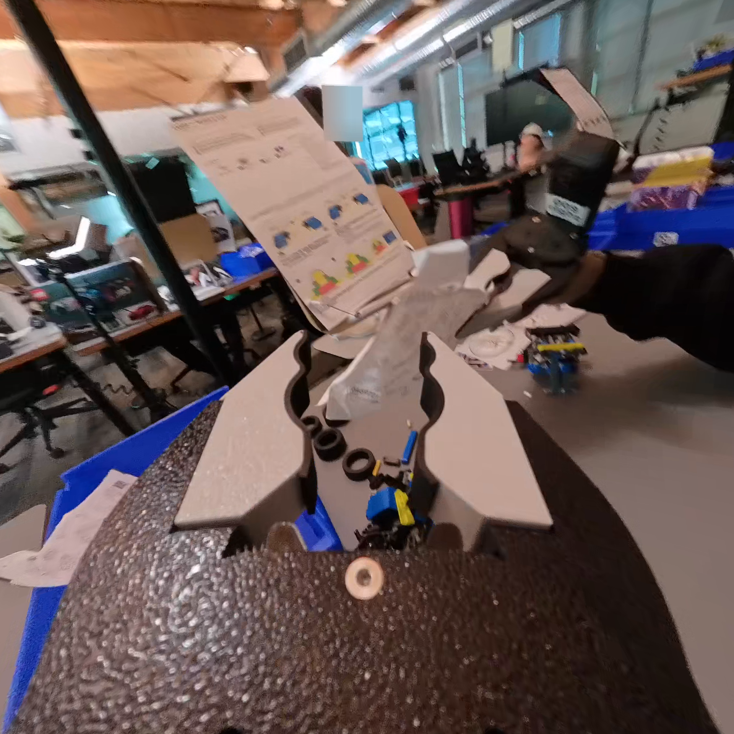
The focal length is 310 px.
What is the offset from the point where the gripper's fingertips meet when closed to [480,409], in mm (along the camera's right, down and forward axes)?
(33, 27, -62)

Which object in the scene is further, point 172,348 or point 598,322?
point 172,348

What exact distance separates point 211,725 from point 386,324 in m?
0.19

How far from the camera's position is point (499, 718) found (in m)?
0.04

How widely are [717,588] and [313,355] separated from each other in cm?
64.6

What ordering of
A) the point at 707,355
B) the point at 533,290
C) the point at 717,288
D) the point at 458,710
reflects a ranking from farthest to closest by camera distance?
the point at 707,355
the point at 717,288
the point at 533,290
the point at 458,710

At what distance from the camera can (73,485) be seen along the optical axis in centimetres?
37.1

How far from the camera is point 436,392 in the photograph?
9.9 centimetres

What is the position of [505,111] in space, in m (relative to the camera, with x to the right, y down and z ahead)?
(2.204, -4.065, 4.899)

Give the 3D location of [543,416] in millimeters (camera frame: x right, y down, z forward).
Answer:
(231, 65, 402)

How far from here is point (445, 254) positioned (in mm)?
213

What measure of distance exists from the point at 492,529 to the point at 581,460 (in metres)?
0.35

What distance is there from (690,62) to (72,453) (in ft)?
29.91

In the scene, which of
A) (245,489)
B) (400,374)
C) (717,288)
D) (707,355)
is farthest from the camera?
(707,355)

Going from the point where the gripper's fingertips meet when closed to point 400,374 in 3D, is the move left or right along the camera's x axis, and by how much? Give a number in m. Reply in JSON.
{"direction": "right", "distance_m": 0.026}

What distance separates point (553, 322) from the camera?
0.55 meters

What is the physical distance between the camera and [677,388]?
0.39 meters

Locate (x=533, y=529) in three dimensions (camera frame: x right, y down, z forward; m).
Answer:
(0.033, 0.032, 0.061)

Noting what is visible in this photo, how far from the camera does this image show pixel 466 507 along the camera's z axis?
0.07m

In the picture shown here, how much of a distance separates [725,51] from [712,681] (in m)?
4.24

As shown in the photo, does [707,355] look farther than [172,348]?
No

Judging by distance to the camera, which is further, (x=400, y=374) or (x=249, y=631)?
(x=400, y=374)

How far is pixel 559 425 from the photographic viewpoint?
383 millimetres

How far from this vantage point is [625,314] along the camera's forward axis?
351 mm

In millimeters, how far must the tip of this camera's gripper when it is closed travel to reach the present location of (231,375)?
827

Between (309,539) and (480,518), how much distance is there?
12.82 inches

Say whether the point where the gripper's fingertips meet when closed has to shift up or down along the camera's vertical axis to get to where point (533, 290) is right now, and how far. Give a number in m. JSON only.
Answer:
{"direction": "up", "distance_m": 0.057}
